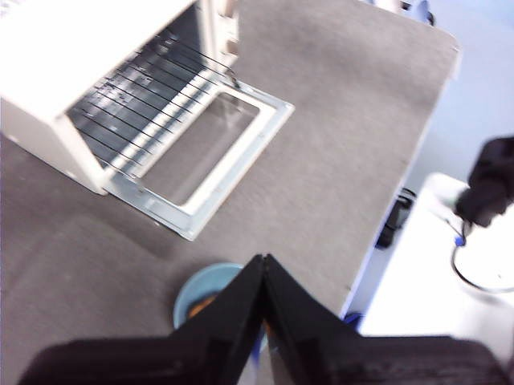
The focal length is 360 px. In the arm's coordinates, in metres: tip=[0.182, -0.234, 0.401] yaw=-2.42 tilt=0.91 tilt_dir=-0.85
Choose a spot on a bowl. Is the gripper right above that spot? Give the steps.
Bowl: pixel (205, 293)
Spot straight below the gripper: (265, 382)
Offset right in the picture ≈ -0.079 m
Offset up in the picture ≈ 0.101 m
Picture right, in the arm's axes = (cos(yaw), sin(yaw)) = (cos(-2.42), sin(-2.42)) = (-0.751, -0.661)
Picture up, in the arm's axes = (-sin(yaw), cos(yaw)) = (0.661, -0.751)
Move = offset right * picture right + offset up * picture up = -0.079 * (-0.751, -0.661) + 0.101 * (0.661, -0.751) = (0.126, -0.024) m
Target = tip + move = (0.182, -0.234) + (0.126, -0.024) = (0.308, -0.258) m
Distance to move = sqrt(0.126^2 + (-0.024)^2) = 0.128 m
Lined up (within 0.02 m)? 0.128 >= 0.02, so no
